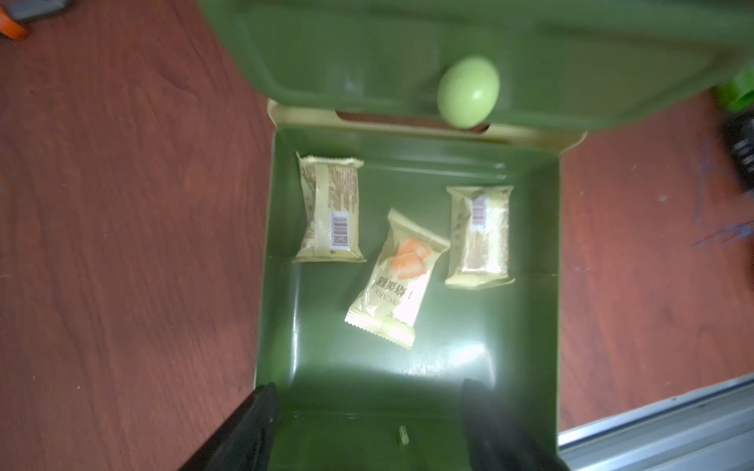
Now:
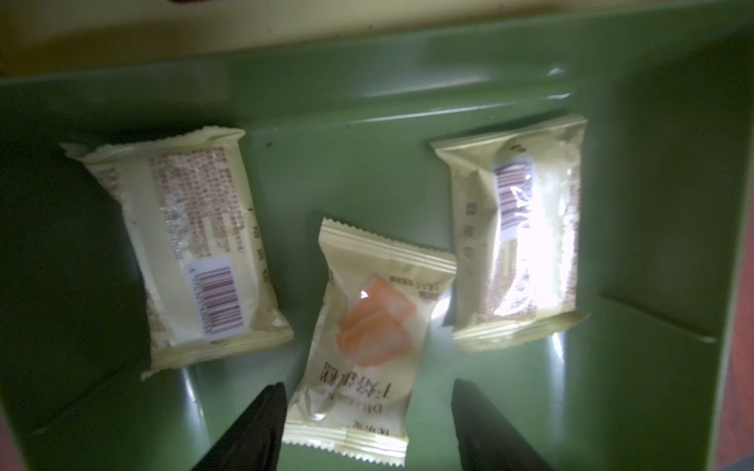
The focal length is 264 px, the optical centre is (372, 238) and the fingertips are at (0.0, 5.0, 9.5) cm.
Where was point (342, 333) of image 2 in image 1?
[393, 259]
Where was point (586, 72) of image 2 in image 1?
[512, 168]
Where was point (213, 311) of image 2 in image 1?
[336, 235]
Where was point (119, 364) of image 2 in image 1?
[283, 253]
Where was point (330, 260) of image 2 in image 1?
[392, 224]
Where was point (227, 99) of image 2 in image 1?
[359, 149]
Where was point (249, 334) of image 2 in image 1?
[348, 251]
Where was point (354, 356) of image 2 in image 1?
[397, 272]
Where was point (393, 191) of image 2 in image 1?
[424, 203]
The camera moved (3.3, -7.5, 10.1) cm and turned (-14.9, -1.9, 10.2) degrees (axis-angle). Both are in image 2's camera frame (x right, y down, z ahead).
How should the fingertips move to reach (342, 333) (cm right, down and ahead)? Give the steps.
In image 1: (393, 259)
Lens distortion: small
Without the rotation = (393, 259) rotated by (14.9, 1.9, -10.2) degrees = (399, 185)
Shift in y = 185 - 333 = -148 px
Pixels from centre = 185 - 238 = -53 px
Depth = (focal length * move down - pixels from centre * move ahead) / shift = (264 * (-7.5) - (-53) * 10.1) / (-148) = (-1980 - (-535.3)) / (-148) = -1444.7 / (-148) = 9.8 cm
Right of the camera ~ -1.1 cm
Down from the camera ~ 3.3 cm
Offset = (right, down, depth) - fingertips = (-1.1, 3.3, 9.8) - (0.0, 5.0, 9.5) = (-1.1, -1.7, 0.3) cm
Would the fingertips close on that exact spot? maybe
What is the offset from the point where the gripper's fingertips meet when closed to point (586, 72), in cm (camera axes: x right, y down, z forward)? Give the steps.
In image 1: (512, 168)
Lens distortion: small
Without the rotation = (512, 168) rotated by (14.9, 1.9, -10.2) degrees = (519, 55)
Shift in x = 519 - 586 = -67 px
Pixels from centre = 519 - 372 = 147 px
Depth = (focal length * move right - pixels from centre * move ahead) / shift = (264 * 3.3 - 147 * 10.1) / (-67) = (871.2 - 1484.7) / (-67) = -613.5 / (-67) = 9.2 cm
Right of the camera ~ 7.5 cm
Down from the camera ~ -5.5 cm
Offset = (right, down, depth) - fingertips = (7.5, -5.5, 9.2) - (0.0, 5.0, 9.5) = (7.5, -10.5, -0.3) cm
Would the fingertips close on that exact spot? no
